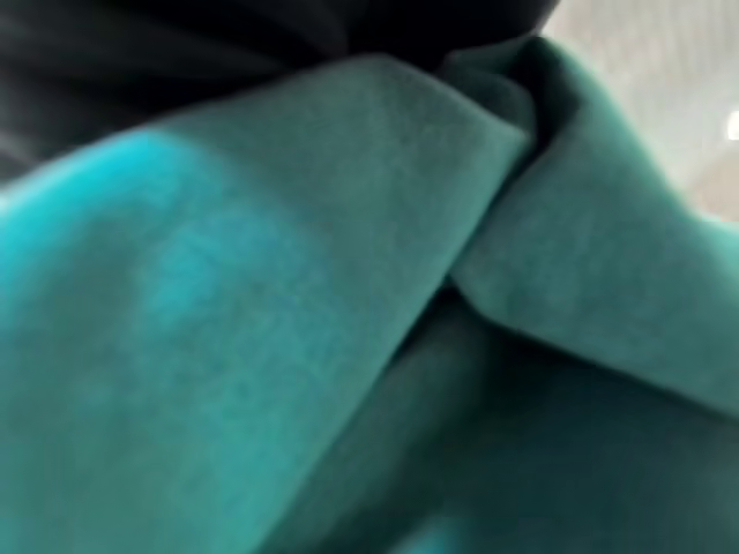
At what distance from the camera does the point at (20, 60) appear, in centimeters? Roughly 5.0 cm.
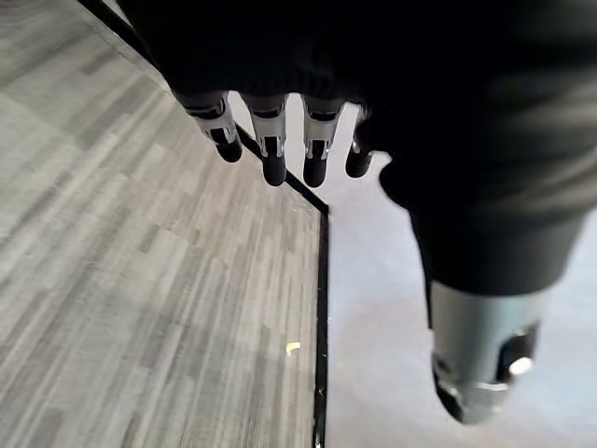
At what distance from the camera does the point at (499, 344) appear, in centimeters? Roughly 7.7 cm.
